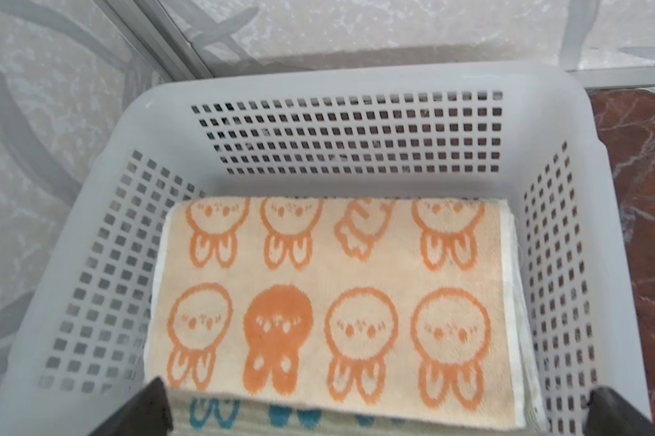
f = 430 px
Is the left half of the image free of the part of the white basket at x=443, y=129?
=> Yes
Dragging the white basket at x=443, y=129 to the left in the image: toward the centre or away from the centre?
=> Toward the centre
